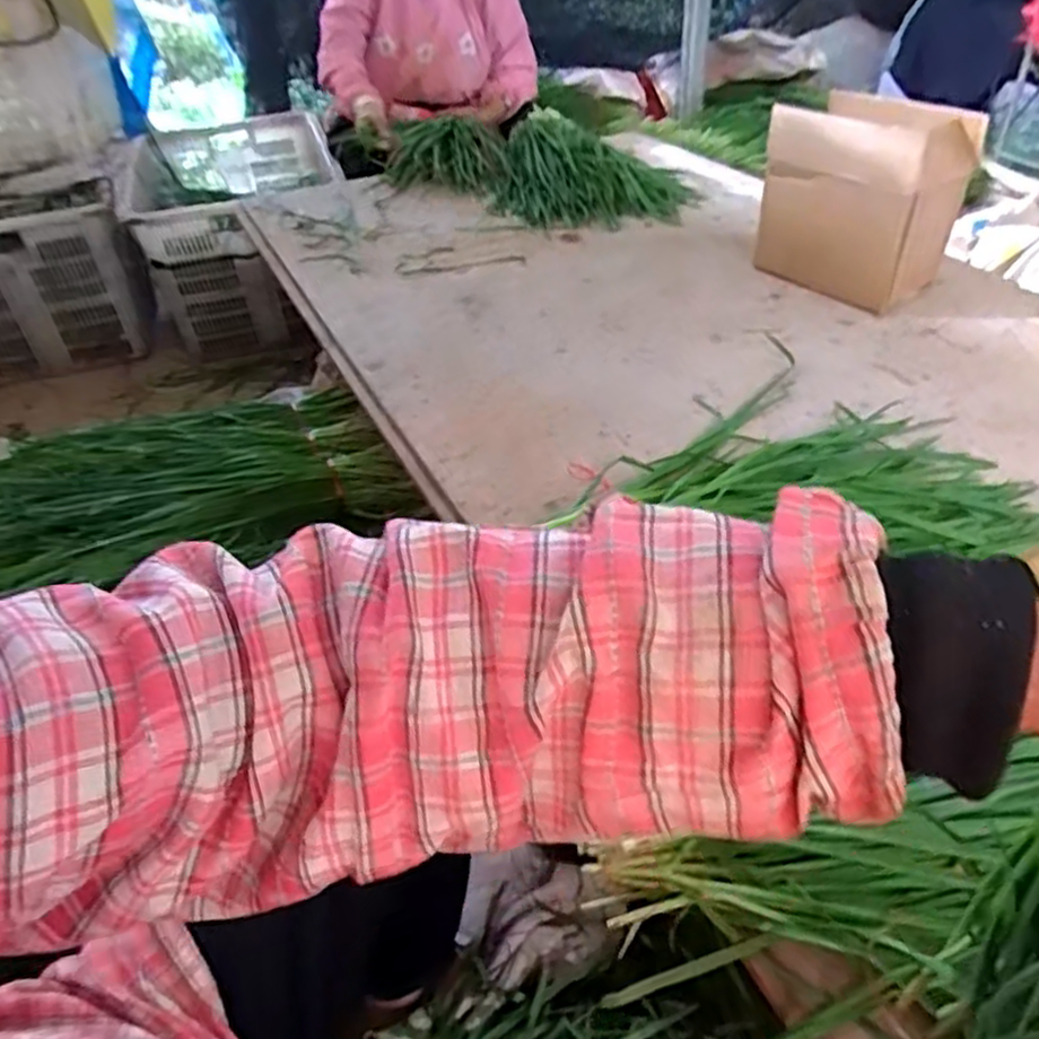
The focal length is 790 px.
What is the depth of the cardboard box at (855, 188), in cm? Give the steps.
Edges: (886, 97), (851, 305)
True span ≈ 28.8 cm
Span in pixels = sqrt((886 - 851)^2 + (305 - 97)^2) = 211 px
Depth = focal length * true span / span in pixels = 790 * 28.8 / 211 = 107.8 cm
